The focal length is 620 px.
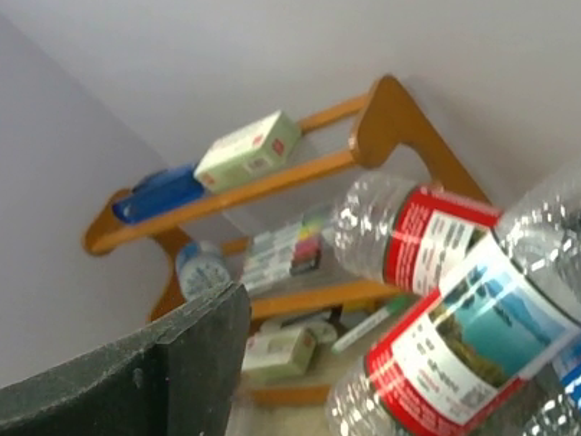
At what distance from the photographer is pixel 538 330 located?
24.6cm

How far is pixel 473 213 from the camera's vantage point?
0.33 meters

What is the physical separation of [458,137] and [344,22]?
0.16 meters

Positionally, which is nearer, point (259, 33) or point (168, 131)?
point (259, 33)

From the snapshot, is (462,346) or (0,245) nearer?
(462,346)

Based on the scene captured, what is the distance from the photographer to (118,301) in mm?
945

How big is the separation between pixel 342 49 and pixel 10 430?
0.57 m

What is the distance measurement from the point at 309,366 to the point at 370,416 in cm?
59.1

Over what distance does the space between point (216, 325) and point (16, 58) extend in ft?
2.83

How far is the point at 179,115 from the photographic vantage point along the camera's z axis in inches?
33.85

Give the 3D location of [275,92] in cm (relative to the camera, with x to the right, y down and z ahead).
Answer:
(-1.3, -14.0, 71.8)

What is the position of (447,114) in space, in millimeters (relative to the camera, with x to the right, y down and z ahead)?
(157, -104, 607)

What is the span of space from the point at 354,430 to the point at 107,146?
2.455 ft

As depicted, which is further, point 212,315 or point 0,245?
point 0,245

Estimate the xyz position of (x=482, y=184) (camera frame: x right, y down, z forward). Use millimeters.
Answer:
(213, -37, 668)

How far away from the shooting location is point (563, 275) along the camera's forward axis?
24.2 centimetres

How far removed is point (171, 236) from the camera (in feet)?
3.15

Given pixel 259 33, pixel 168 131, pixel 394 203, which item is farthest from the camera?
pixel 168 131

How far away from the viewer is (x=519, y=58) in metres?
0.51

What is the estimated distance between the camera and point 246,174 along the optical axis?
26.06 inches

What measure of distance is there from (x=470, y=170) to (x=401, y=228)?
14.00 inches

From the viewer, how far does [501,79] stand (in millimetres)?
539

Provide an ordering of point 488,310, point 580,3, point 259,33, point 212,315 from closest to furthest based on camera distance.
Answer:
1. point 212,315
2. point 488,310
3. point 580,3
4. point 259,33
